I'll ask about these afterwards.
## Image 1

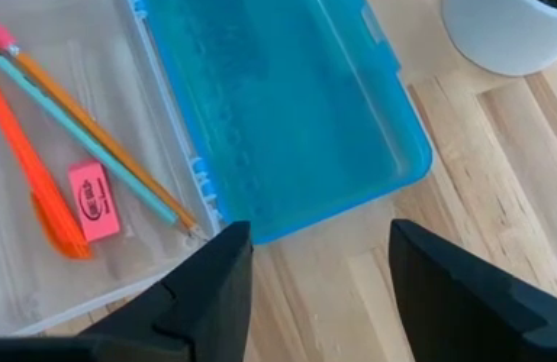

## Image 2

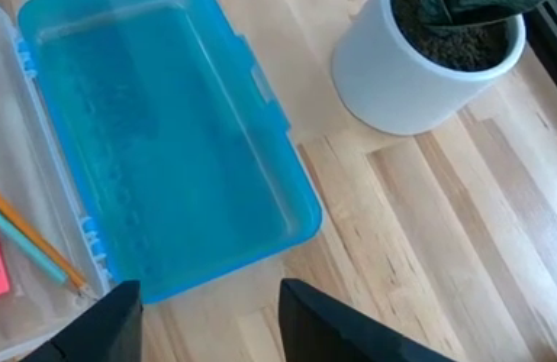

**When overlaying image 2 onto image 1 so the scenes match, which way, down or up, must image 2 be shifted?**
Up

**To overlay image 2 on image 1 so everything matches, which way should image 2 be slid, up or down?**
Up

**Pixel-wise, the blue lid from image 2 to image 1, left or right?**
Right

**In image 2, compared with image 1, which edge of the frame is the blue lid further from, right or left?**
Right

